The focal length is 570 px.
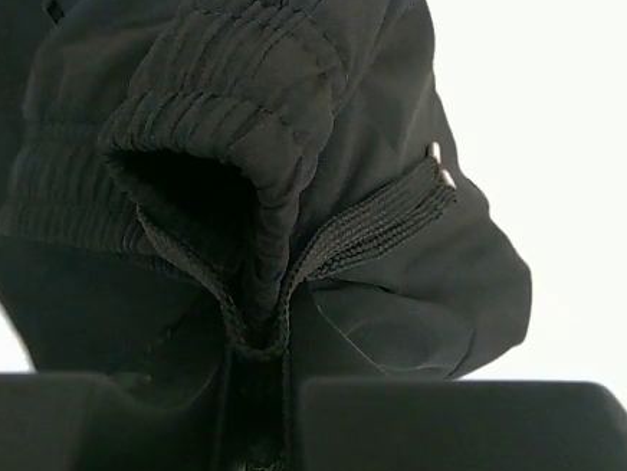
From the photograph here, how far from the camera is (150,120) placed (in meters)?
0.105

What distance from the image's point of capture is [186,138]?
102 mm

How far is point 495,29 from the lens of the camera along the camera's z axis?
0.331 metres

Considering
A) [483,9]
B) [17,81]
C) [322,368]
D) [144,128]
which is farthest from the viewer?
[483,9]

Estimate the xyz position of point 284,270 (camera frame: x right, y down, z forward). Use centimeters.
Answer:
(-0.6, 0.7, 11.4)

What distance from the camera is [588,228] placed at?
0.366 metres

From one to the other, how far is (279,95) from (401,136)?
56 mm

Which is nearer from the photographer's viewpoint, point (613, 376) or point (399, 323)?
point (399, 323)

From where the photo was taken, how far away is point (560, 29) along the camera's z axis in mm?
340

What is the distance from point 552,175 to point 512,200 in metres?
0.032

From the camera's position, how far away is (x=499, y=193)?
0.347m

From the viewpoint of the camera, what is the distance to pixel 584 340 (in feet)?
1.240

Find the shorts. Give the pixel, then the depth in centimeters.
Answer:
[266,144], 10.2 centimeters

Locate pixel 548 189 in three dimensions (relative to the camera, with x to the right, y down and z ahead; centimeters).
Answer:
(14.7, -2.9, 35.5)

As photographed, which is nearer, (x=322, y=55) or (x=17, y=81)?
(x=322, y=55)

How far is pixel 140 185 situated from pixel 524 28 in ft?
0.962

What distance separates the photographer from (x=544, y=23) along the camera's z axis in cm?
33.7
